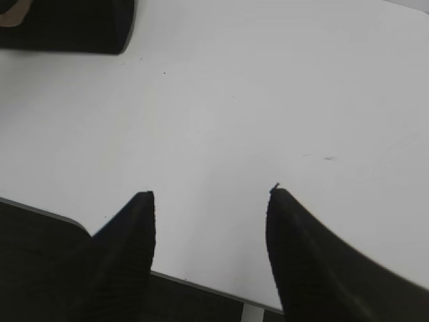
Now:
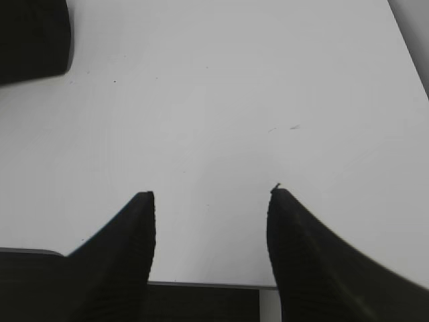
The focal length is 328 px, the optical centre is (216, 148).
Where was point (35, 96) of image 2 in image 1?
[87, 69]
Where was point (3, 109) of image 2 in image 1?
[54, 74]
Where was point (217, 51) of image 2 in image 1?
[267, 67]
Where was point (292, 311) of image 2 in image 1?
on the gripper
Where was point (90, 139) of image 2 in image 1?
[130, 122]
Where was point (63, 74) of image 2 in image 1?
[117, 55]
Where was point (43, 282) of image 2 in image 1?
on the gripper
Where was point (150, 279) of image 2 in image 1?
[158, 270]
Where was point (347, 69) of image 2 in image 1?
[391, 114]
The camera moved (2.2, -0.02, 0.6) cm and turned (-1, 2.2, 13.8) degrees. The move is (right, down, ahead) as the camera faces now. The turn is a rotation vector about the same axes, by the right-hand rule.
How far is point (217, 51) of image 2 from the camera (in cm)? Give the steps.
Match in image 1: (267, 67)
Lens distortion: small
With the camera's turn undone = (267, 67) rotated by (1, -2.2, -13.8) degrees = (233, 53)
Shift in x = 233 - 217 = 16 px
Pixels from centre = 233 - 216 = 17 px
Depth = (focal length × move right - pixels from centre × move ahead) / shift = (328 × 2.2 - 17 × 0.6) / 16 = (721.6 - 10.2) / 16 = 711.4 / 16 = 44.5 cm
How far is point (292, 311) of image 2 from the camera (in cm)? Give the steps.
Match in image 1: it moves with the camera, so can't triangulate
Depth ≈ 9.4 cm
